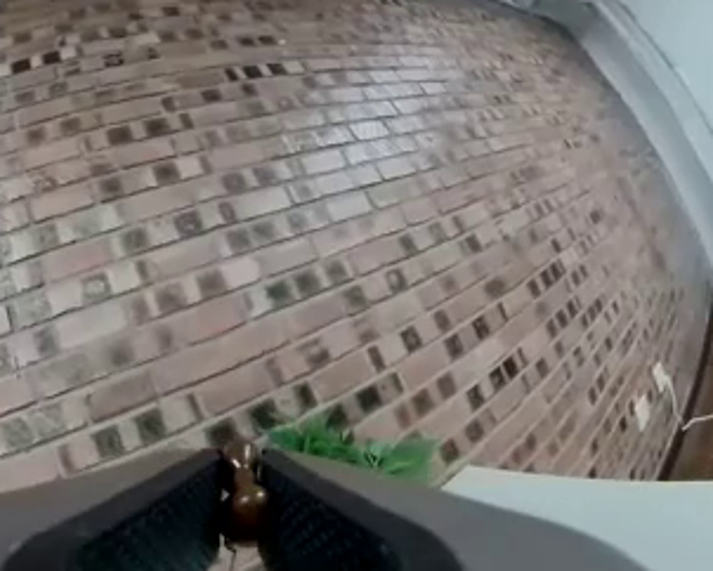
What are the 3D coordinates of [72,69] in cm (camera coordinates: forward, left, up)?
(54.2, 59.7, 49.7)

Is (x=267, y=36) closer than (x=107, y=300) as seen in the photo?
No

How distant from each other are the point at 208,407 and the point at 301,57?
89.4cm

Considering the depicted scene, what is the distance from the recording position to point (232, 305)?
57.6cm

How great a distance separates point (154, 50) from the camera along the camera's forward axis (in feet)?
2.16

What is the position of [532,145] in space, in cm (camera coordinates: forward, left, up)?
(126.9, -66.3, 49.9)

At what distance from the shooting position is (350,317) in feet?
2.23

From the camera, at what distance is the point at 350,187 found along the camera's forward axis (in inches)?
30.75

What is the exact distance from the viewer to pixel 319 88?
849 millimetres

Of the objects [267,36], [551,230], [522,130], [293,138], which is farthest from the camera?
[522,130]

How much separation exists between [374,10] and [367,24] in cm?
14.1

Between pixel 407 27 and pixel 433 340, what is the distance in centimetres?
115.1

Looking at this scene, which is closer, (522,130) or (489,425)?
(489,425)

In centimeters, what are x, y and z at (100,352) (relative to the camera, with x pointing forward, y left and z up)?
(44.5, 38.6, -10.9)

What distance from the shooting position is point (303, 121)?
0.78 meters

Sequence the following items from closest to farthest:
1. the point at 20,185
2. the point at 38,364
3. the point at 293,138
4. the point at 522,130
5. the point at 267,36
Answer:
the point at 38,364 → the point at 20,185 → the point at 293,138 → the point at 267,36 → the point at 522,130

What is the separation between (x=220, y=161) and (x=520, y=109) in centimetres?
123.9

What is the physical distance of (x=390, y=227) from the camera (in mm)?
798

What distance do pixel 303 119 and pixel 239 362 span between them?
0.57 meters

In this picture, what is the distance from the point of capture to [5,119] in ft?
1.45

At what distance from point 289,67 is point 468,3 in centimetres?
144.2

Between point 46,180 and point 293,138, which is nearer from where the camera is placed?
point 46,180

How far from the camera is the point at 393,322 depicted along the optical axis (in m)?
0.72
